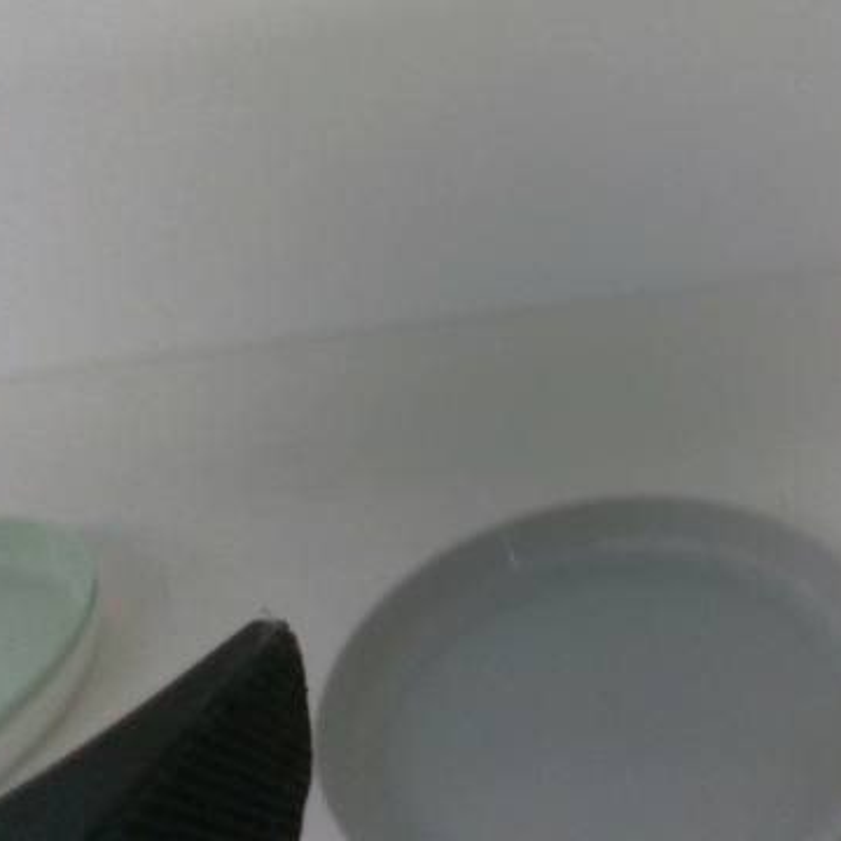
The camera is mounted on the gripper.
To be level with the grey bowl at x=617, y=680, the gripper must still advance 20.1 centimetres.
